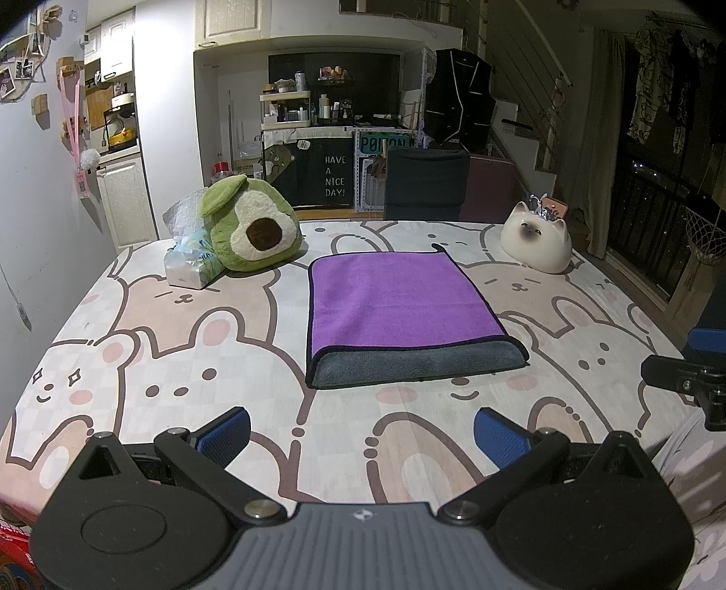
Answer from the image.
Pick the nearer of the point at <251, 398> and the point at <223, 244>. the point at <251, 398>
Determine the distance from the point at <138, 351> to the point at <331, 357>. 298 mm
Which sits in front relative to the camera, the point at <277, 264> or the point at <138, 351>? the point at <138, 351>
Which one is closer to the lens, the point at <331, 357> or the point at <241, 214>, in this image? the point at <331, 357>
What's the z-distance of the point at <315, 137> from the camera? 1926 mm
